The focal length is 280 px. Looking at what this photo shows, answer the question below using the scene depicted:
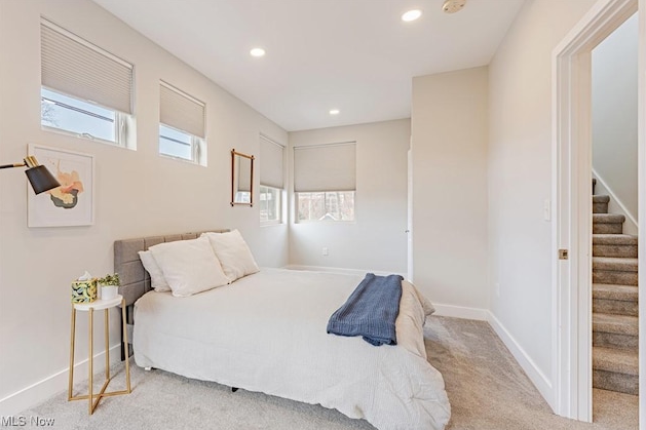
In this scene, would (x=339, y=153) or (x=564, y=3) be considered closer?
(x=564, y=3)

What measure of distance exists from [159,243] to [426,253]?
9.01 feet

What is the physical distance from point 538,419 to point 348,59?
3.16 m

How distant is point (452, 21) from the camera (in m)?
2.29

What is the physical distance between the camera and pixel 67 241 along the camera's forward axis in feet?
6.35

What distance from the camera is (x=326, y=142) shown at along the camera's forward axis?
5.11 meters

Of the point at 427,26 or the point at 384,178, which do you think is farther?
the point at 384,178

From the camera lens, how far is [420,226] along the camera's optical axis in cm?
327

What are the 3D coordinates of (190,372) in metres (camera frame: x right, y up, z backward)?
(-0.90, -1.06, -1.93)

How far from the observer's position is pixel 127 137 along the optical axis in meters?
2.40

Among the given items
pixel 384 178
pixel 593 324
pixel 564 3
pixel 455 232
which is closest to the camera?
pixel 564 3

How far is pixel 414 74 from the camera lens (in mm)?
3187

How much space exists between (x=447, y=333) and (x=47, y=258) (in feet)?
10.6

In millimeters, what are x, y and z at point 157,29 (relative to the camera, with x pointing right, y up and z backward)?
(-1379, 1550, -2372)

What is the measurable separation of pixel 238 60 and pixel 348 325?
2707 millimetres

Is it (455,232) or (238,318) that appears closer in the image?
(238,318)

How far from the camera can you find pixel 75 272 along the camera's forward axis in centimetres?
198

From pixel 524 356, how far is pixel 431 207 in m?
1.63

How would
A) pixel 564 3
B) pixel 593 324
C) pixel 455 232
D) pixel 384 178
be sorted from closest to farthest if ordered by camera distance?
pixel 564 3 < pixel 593 324 < pixel 455 232 < pixel 384 178

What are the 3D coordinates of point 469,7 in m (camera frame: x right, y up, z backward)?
(1.12, 1.58, -2.15)

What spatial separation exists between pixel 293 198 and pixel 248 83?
7.77 ft

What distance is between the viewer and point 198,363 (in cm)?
190

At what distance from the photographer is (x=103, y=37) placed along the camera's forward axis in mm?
2148
